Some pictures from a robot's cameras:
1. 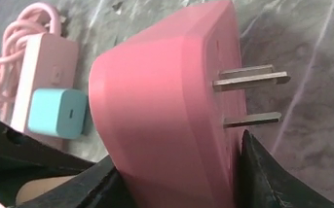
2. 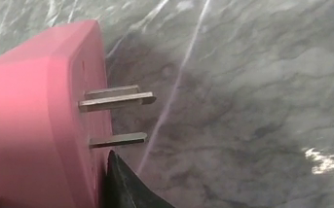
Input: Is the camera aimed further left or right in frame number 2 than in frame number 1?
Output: right
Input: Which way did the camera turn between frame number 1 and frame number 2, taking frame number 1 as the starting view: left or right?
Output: right
